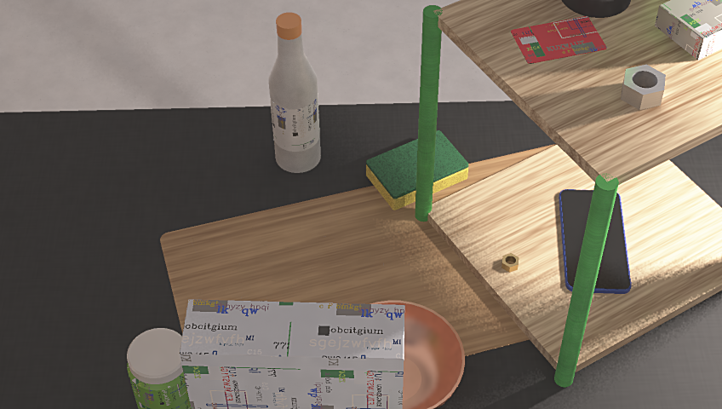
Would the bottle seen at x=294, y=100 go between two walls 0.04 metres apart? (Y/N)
N

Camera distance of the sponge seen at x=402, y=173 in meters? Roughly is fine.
The sponge seen at x=402, y=173 has a depth from the camera of 1.5 metres.

